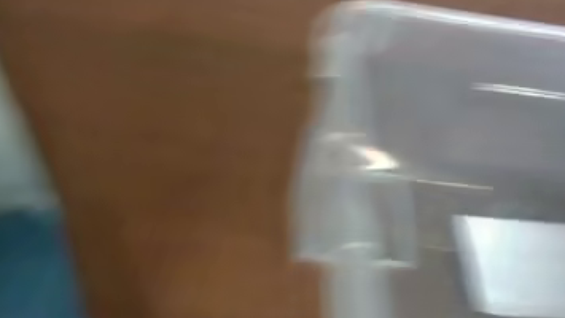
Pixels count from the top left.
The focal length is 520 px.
Prompt: What's the camera's distance to the surface at x=401, y=121?
Response: Estimated at 33.5 cm.

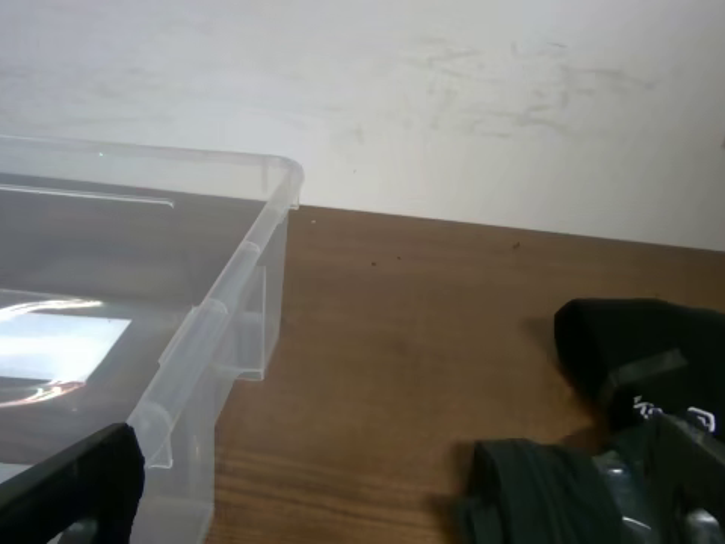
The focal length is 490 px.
Prompt: What's the camera's distance to the surface at x=413, y=170?
Response: Estimated at 58.9 cm.

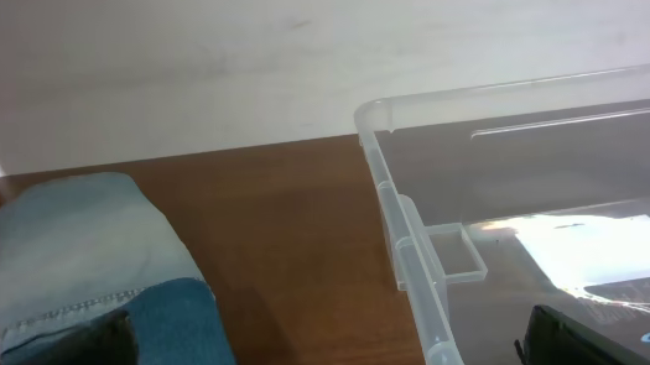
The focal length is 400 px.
Prompt: What's the camera's distance to the surface at x=240, y=36?
Response: Estimated at 56.1 cm.

